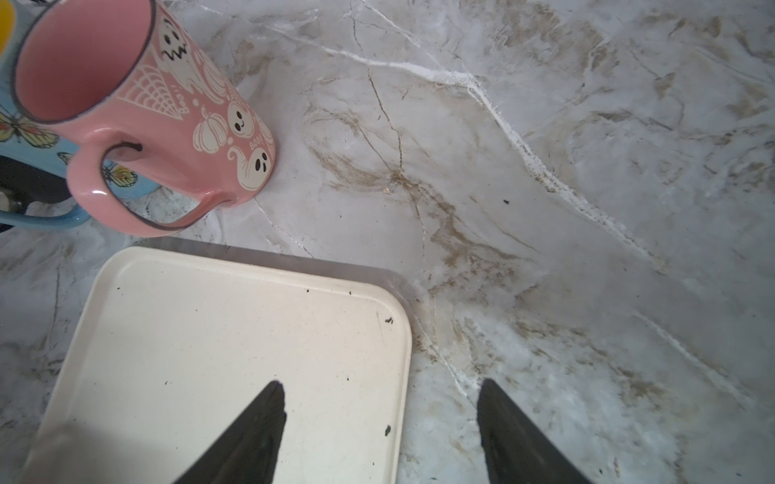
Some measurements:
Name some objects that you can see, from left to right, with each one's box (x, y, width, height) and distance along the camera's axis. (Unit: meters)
pink ceramic mug: [12, 0, 263, 237]; 0.133 m
white plastic tray: [21, 248, 390, 236]; 0.217 m

